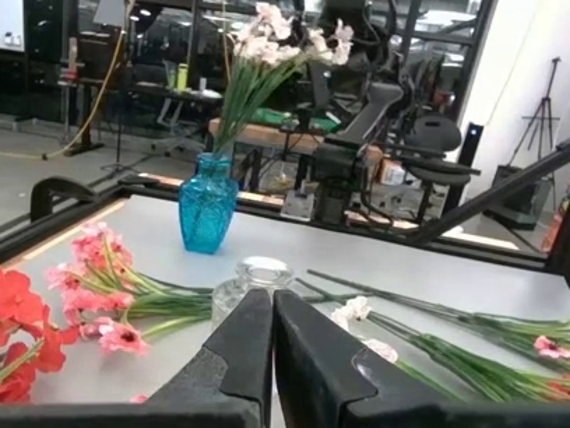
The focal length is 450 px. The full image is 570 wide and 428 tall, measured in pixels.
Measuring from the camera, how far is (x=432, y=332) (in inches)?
20.72

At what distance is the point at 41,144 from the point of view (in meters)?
4.363

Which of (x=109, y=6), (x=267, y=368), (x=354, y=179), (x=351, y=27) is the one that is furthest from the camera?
(x=109, y=6)

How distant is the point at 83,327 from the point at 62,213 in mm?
312

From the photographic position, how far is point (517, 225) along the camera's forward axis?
15.280ft

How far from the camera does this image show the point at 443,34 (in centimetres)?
453.3

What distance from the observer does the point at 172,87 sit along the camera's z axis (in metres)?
4.494

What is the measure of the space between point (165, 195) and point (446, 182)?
3134mm

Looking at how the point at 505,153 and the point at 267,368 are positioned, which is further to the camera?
the point at 505,153

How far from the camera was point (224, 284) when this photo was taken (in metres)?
0.366

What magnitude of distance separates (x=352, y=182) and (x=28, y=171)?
3.903 meters

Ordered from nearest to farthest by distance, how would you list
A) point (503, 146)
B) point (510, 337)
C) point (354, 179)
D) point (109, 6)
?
1. point (510, 337)
2. point (354, 179)
3. point (109, 6)
4. point (503, 146)

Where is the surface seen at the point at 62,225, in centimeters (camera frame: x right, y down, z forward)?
(-31.6, 1.6, 60.8)

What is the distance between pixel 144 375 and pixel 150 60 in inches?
180.25

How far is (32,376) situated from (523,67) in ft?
17.192

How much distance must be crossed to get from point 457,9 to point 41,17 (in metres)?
4.002

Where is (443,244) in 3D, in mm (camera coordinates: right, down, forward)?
(273, 54, 828)

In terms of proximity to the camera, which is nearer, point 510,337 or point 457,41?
point 510,337

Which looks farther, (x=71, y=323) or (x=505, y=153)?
(x=505, y=153)

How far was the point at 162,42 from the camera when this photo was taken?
4.434 metres

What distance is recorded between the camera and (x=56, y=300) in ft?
1.442

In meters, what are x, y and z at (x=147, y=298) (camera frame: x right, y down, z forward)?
(-0.136, 0.083, 0.431)

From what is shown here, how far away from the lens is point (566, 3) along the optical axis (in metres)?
4.543
